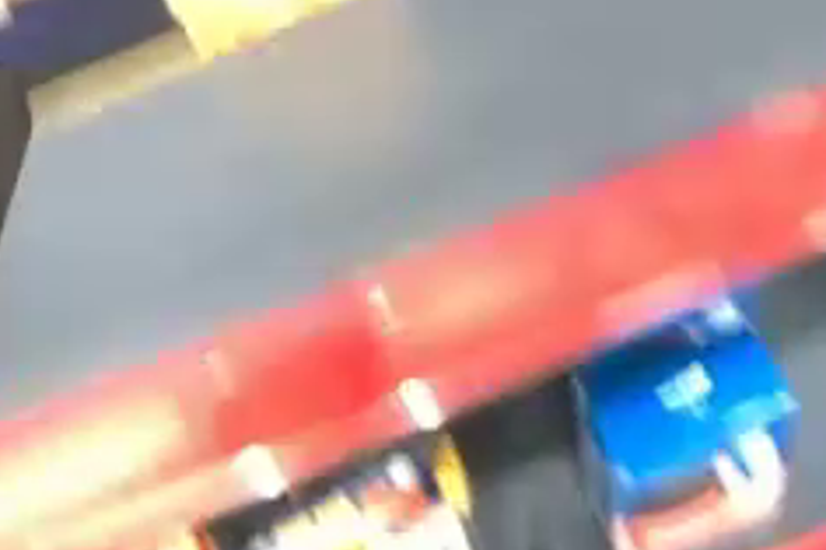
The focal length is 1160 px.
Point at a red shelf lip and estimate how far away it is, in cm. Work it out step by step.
Pixel: (463, 317)
Endpoints: (666, 153), (721, 286)
Apparent size = √((721 − 666)² + (286 − 153)²) = 144 px
Real size ≈ 3.9 cm
Depth = focal length × real size ÷ apparent size = 1160 × 3.9 ÷ 144 = 31.4 cm
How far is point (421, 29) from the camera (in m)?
0.347
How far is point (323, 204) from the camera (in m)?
0.315
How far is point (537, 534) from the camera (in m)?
0.652
